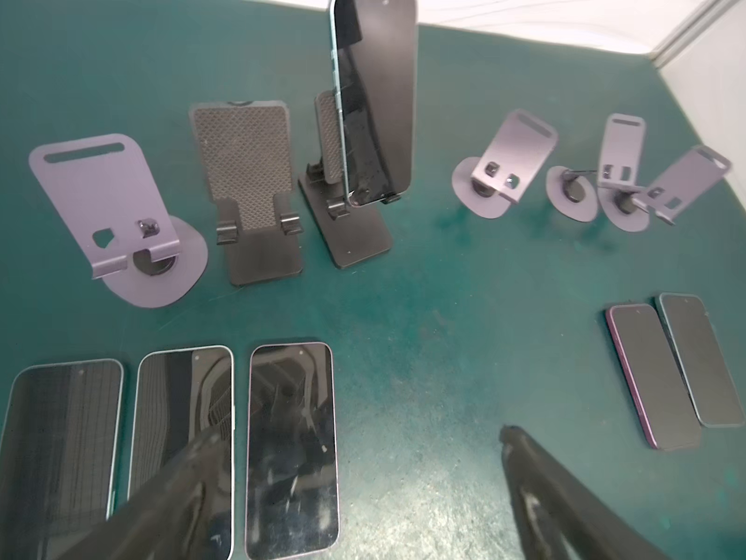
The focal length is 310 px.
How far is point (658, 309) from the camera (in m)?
0.402
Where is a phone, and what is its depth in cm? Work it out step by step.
Location: (292, 521)
Edges: (247, 451), (335, 451)
Size in pixels = 335 − 247 = 88 px
Real size ≈ 7.3 cm
Distance = focal length × real size ÷ size in pixels = 310 × 7.3 ÷ 88 = 25.7 cm
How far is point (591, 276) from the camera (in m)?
0.402
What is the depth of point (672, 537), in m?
0.308
